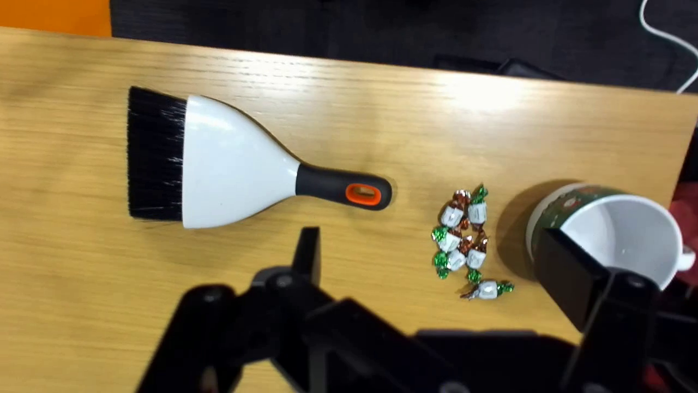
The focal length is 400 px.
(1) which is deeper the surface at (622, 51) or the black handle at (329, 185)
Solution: Probably the surface at (622, 51).
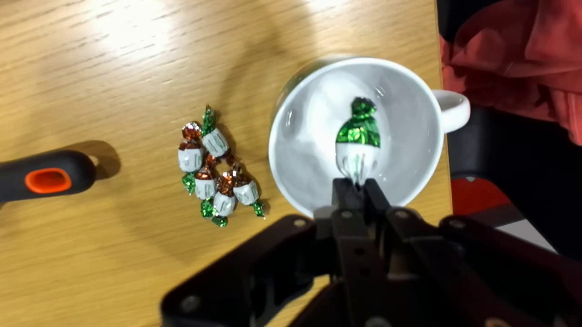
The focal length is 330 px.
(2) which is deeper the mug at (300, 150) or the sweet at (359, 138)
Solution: Probably the mug.
